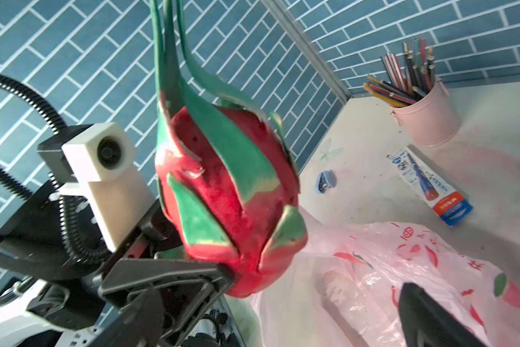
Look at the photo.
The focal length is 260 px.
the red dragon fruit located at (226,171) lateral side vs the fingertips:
left
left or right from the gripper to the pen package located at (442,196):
right
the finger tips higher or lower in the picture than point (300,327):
higher
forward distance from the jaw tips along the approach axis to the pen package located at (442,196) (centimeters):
30
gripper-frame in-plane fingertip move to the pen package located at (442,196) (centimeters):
29 to the right, then 17 down
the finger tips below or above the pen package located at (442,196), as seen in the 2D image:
below
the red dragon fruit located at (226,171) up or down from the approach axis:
up
